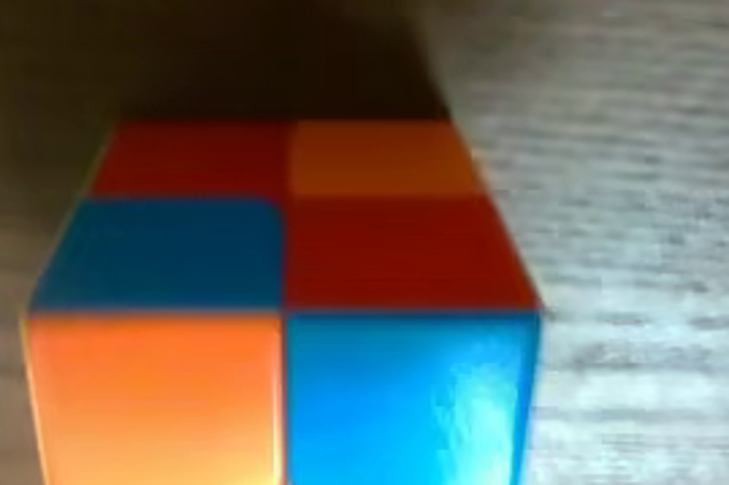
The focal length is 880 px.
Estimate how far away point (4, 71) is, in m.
0.125
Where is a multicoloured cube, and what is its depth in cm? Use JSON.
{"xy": [283, 315], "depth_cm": 8.3}
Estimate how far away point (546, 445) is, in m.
0.152
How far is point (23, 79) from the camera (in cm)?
12.6
